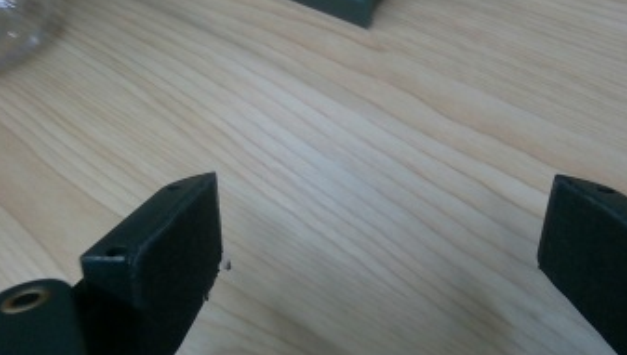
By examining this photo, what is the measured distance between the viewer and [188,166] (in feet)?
0.49

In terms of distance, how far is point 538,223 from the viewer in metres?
0.12

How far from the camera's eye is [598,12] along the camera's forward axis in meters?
0.17

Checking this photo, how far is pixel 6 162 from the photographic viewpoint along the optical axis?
15.8cm

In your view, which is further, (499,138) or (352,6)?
(352,6)

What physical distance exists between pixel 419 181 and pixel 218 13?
0.13 meters

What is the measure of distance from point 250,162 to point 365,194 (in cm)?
4.3

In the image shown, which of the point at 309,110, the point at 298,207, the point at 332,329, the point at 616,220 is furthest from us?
the point at 309,110

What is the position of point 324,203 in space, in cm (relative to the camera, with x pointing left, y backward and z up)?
(-0.4, -13.5, -0.9)

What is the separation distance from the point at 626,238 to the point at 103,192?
15.1 centimetres

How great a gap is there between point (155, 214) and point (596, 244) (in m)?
0.08

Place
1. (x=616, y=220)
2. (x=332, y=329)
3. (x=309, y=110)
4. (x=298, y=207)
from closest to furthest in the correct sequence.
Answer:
(x=616, y=220) → (x=332, y=329) → (x=298, y=207) → (x=309, y=110)

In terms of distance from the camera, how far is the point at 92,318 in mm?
65

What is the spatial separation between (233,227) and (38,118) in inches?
3.94

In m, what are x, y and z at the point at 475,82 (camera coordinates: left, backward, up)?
(-0.065, -0.158, 0.038)

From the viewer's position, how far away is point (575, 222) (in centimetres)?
7.8

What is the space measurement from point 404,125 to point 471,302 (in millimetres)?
67

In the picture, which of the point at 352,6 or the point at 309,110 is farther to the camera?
the point at 352,6

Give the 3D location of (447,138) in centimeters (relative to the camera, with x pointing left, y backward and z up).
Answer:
(-4.9, -14.4, 1.4)

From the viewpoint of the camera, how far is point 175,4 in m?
0.20

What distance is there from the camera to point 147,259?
2.60 inches

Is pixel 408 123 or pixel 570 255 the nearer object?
pixel 570 255

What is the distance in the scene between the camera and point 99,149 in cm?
15.7
